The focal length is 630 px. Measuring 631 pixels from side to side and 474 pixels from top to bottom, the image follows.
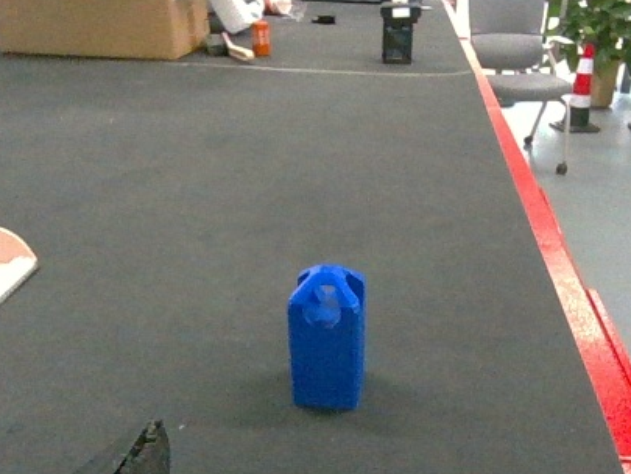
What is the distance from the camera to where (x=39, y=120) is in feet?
3.587

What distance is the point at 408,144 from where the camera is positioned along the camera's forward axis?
0.979 m

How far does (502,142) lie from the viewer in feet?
3.249

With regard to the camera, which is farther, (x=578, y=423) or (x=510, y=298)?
(x=510, y=298)

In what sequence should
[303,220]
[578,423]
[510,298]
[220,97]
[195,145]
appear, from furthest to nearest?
[220,97] → [195,145] → [303,220] → [510,298] → [578,423]

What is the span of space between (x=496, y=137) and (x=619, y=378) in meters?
0.629

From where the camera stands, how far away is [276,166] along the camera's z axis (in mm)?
890

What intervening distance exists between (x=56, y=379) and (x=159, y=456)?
1.299 feet

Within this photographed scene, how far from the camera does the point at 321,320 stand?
0.385 metres

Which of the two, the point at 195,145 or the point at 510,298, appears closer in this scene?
the point at 510,298

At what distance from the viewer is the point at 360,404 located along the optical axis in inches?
16.39

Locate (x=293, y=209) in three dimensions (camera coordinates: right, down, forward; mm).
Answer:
(-25, -31, 746)

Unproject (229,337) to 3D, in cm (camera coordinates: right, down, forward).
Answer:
(-6.7, 8.0, 49.5)

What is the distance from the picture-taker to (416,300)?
0.547m

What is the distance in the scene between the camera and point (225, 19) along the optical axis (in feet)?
6.423

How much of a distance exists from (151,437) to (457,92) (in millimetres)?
1278

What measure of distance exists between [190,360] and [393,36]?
1277 mm

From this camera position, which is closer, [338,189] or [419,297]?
[419,297]

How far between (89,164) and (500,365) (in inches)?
25.87

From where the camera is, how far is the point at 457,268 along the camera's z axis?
0.602 m

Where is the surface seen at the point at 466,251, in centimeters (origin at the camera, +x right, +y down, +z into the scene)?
(15.6, 1.6, 63.6)

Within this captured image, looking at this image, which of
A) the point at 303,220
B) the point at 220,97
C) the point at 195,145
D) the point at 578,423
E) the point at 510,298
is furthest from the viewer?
the point at 220,97

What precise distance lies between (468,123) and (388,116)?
14.1cm
